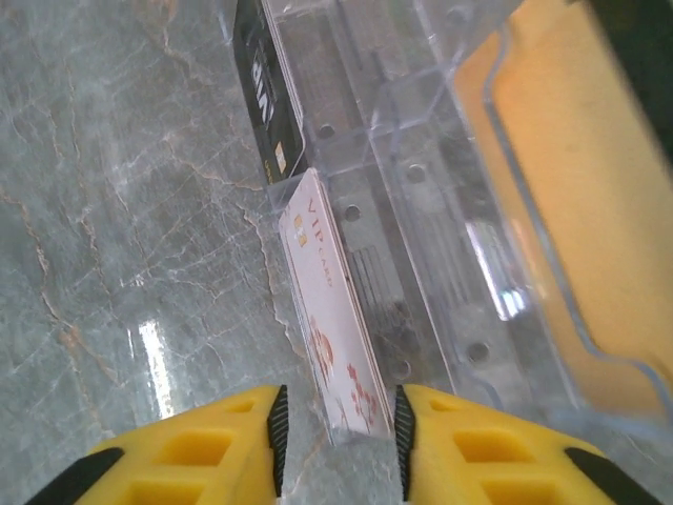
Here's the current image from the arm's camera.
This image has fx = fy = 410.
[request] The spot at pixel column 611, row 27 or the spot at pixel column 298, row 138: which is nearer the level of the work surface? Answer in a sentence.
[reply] It's the spot at pixel column 298, row 138.
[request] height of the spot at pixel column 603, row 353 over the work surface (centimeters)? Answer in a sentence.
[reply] It's 8.4 cm up.
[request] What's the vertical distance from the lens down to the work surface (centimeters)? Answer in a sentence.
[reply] It's 18.1 cm up.
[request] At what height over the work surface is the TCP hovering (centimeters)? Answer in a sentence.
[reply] I'd estimate 8.3 cm.
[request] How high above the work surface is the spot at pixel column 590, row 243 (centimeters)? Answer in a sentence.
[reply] Its height is 9.0 cm.
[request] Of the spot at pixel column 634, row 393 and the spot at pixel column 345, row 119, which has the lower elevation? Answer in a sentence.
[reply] The spot at pixel column 345, row 119 is lower.
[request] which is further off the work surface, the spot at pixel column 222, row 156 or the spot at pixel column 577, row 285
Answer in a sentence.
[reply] The spot at pixel column 577, row 285 is higher.
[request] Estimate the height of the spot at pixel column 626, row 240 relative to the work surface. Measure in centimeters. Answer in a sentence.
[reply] It's 9.7 cm up.
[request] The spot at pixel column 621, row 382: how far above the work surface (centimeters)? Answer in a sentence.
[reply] It's 8.6 cm up.
